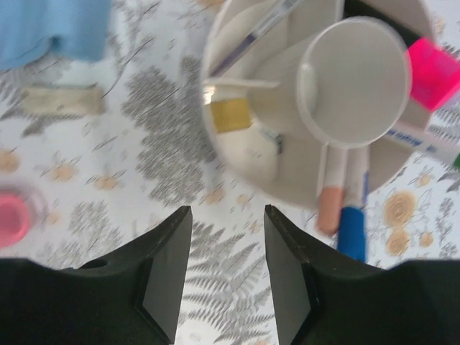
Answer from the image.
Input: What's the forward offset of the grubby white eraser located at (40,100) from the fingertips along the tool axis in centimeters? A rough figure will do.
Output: 10 cm
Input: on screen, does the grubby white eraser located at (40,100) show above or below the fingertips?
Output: above
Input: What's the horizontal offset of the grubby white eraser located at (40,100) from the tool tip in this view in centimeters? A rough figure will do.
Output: left by 14 cm
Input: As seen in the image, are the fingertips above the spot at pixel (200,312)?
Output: yes
